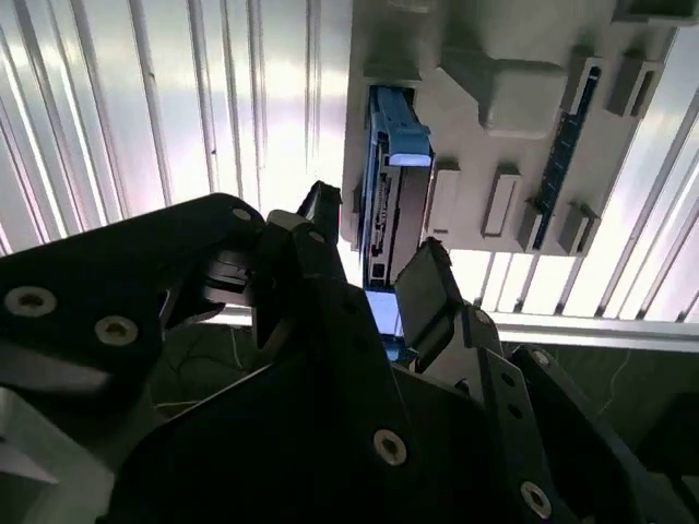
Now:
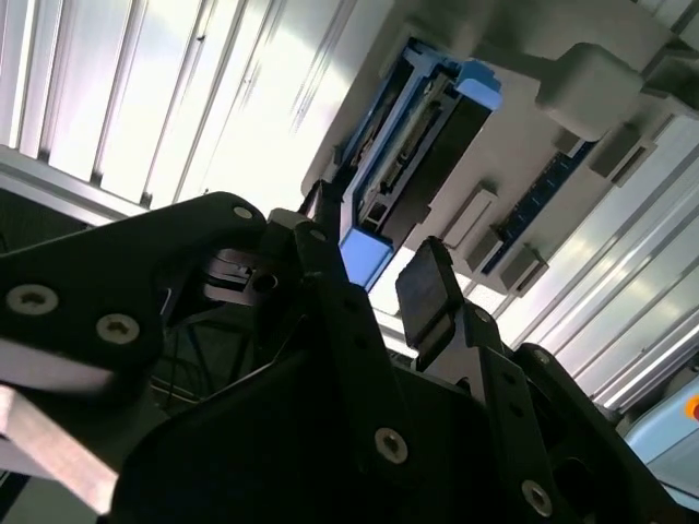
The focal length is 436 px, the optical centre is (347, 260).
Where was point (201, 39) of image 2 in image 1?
[214, 152]
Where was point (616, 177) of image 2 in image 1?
[634, 109]
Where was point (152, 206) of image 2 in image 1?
hidden
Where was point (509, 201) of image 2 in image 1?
[535, 172]
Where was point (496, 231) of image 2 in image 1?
[534, 205]
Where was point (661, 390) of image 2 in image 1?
out of view
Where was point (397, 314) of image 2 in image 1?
hidden
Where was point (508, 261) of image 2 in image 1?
[559, 226]
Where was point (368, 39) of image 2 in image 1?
[343, 93]
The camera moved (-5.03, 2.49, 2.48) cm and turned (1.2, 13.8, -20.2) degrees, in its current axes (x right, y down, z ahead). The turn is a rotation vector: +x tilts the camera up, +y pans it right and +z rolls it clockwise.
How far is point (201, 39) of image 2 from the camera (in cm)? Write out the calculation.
Same point in image 1: (214, 152)
Lens distortion: small
Without the rotation = (214, 152) rotated by (-1.2, -13.8, 20.2) degrees = (142, 89)
Disparity in x = 142 - 201 = -59 px
Pixels from centre = 142 - 347 = -205 px
Depth = (focal length * move right - pixels from centre * move ahead) / disparity = (436 * (-5.03) - (-205) * 2.48) / (-59) = (-2193.08 - (-508.4)) / (-59) = -1684.68 / (-59) = 28.6 cm
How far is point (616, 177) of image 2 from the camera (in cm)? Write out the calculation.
Same point in image 1: (634, 109)
Lens distortion: small
Without the rotation = (634, 109) rotated by (-1.2, -13.8, 20.2) degrees = (530, 214)
Disparity in x = 530 - 616 = -86 px
Pixels from centre = 530 - 347 = 183 px
Depth = (focal length * move right - pixels from centre * move ahead) / disparity = (436 * (-5.03) - 183 * 2.48) / (-86) = (-2193.08 - 453.84) / (-86) = -2646.92 / (-86) = 30.8 cm
